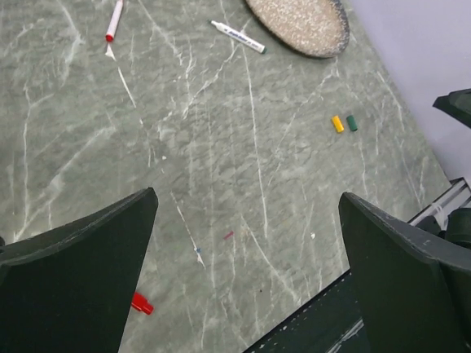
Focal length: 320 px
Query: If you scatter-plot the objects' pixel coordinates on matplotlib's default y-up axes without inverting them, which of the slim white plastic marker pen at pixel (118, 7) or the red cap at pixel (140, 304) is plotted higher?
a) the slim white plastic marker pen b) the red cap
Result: b)
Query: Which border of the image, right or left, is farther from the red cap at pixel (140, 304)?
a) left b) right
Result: b)
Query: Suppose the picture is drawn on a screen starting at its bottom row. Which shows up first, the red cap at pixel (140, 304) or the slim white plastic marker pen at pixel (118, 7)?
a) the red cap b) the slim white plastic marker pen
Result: a)
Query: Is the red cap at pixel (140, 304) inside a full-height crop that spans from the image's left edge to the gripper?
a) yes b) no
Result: a)
